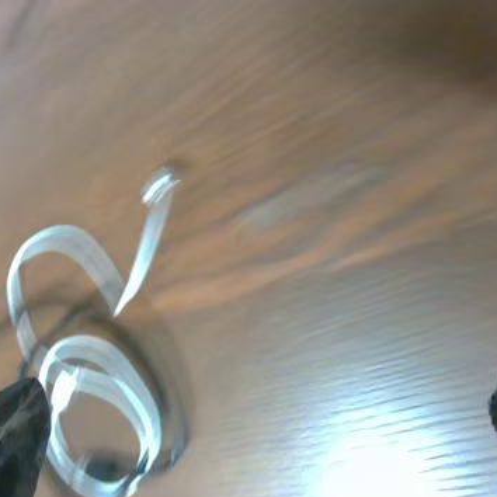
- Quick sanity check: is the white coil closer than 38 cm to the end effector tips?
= yes
